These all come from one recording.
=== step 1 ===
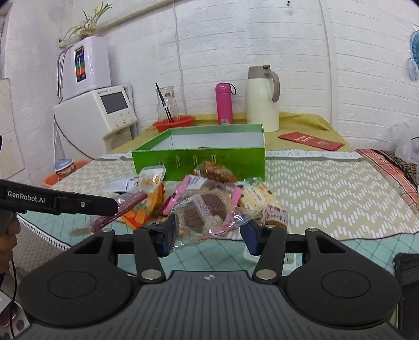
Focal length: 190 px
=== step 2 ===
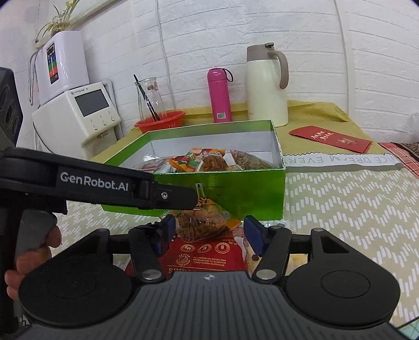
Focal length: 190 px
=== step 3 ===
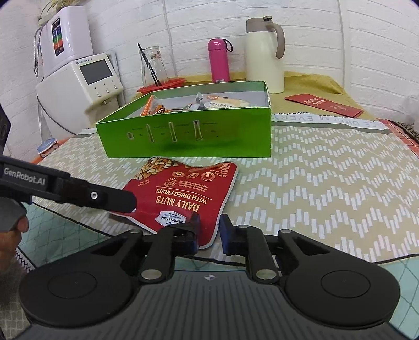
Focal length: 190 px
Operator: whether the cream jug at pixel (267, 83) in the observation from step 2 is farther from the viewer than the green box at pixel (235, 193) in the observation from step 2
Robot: Yes.
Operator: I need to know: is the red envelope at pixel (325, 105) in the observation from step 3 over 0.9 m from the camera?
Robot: No.
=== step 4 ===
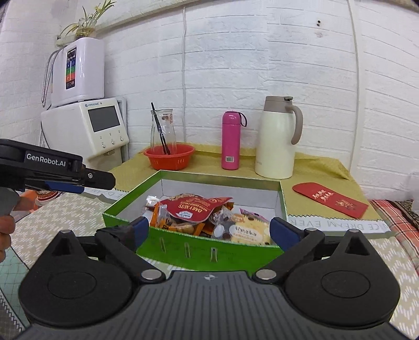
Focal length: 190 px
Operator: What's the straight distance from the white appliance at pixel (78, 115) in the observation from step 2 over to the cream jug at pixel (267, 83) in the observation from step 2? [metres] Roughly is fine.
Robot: 0.67 m.
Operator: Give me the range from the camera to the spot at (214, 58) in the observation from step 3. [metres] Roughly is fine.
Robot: 0.59 m.
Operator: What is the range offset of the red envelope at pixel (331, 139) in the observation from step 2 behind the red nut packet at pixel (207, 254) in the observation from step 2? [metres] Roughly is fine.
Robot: 0.23 m.
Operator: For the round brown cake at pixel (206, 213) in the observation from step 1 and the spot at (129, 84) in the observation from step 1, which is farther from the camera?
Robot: The spot at (129, 84) in the observation from step 1.
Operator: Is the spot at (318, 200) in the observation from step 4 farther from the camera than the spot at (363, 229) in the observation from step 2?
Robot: Yes.
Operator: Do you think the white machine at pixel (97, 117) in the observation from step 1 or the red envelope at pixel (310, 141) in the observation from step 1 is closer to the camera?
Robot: The red envelope.
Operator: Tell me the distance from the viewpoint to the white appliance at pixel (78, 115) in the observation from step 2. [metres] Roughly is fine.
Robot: 0.59 m.
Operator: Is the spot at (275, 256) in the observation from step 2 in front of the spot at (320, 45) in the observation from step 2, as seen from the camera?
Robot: Yes.
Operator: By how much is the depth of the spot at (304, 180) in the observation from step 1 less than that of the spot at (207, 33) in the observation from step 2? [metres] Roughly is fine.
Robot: 0.22 m.
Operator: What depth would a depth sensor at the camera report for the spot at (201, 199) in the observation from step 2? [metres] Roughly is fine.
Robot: 0.21 m.
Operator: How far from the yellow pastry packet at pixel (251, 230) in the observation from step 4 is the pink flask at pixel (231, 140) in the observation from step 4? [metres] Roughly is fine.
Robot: 0.43 m.
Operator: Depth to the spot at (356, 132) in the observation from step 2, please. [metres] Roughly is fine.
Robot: 0.43 m.
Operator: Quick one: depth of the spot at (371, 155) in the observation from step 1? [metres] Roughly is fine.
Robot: 0.59 m.
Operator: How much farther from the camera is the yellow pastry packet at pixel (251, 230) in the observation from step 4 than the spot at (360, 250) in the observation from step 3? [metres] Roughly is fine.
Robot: 0.14 m.
